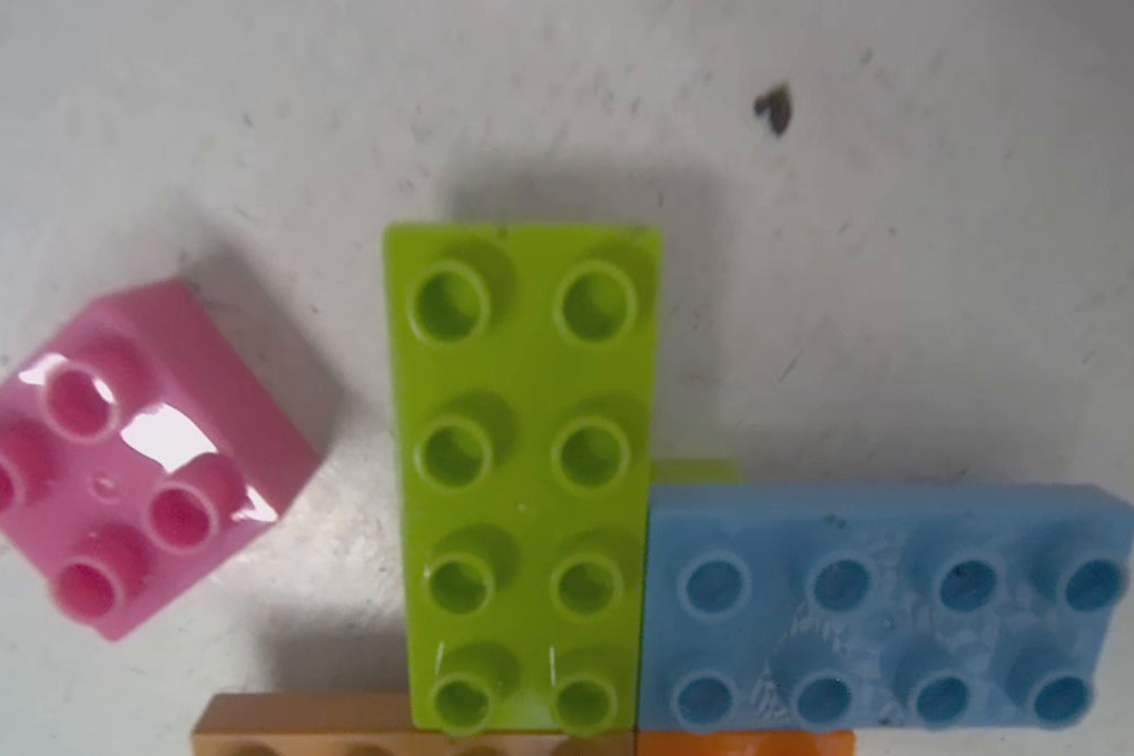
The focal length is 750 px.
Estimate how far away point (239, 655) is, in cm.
12.0
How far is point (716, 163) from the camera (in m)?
0.10
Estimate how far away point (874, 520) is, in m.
0.09
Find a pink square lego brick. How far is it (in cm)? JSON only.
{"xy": [128, 453], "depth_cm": 9.0}
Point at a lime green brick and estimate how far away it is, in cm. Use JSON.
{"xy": [521, 310], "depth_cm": 8.2}
